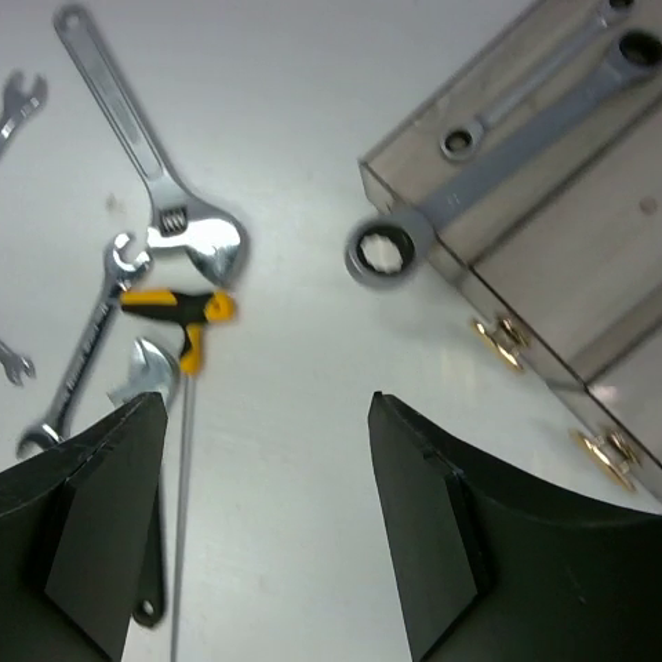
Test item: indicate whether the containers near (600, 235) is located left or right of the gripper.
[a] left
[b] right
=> b
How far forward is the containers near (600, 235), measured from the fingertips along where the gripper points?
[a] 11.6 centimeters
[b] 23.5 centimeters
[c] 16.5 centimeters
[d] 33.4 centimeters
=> c
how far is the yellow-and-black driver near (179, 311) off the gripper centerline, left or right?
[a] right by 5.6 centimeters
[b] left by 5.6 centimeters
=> b
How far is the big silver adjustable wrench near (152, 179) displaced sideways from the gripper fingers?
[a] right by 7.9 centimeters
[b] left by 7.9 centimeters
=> b
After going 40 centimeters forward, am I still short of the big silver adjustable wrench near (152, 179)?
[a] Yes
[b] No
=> b
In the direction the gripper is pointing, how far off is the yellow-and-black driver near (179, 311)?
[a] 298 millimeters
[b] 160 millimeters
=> b
